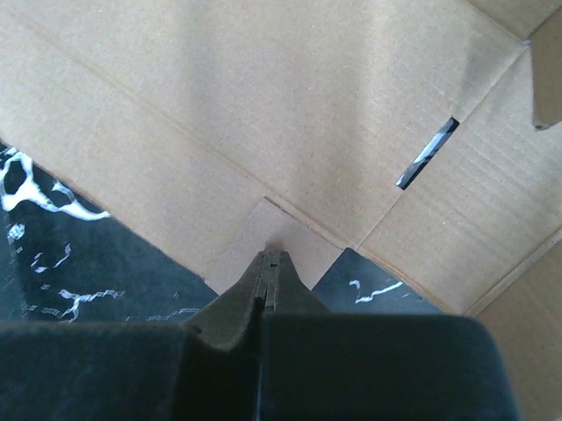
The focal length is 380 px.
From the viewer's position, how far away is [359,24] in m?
0.127

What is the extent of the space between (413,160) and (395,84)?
0.090 ft

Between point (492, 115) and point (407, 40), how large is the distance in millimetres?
39

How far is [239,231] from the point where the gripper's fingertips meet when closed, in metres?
0.017

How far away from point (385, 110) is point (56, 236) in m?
0.149

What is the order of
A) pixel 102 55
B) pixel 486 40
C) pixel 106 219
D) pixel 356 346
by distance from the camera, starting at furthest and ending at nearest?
pixel 106 219 → pixel 102 55 → pixel 486 40 → pixel 356 346

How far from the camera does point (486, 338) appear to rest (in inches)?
1.31

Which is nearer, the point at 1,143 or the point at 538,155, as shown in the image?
the point at 538,155

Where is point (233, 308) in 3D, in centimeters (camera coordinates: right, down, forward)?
(-1.1, 2.2, 8.7)

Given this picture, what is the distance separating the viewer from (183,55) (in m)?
0.138

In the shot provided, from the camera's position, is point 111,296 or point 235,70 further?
point 111,296

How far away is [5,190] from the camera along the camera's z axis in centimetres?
16.8

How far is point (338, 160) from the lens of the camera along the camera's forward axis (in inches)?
5.52

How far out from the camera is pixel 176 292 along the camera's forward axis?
16.9 centimetres

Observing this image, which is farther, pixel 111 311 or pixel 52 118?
pixel 111 311

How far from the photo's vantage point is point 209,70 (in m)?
0.138

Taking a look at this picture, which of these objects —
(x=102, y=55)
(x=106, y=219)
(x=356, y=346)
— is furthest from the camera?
(x=106, y=219)

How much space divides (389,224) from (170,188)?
8.7 centimetres

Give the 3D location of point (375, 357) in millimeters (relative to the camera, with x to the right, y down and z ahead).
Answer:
(8, 12, 31)

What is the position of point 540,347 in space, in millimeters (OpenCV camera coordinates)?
(82, 44, 117)

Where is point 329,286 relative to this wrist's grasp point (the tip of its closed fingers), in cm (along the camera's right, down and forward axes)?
(2.4, 1.2, 0.8)

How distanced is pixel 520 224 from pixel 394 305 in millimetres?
56

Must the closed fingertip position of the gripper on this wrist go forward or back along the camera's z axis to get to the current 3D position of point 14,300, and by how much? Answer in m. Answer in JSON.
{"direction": "forward", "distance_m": 0.037}

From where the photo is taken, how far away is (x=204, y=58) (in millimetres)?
137

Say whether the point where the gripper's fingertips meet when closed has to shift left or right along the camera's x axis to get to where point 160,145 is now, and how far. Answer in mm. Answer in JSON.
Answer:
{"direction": "left", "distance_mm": 43}

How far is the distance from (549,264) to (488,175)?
0.038 metres

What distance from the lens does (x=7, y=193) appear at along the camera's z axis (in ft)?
0.551
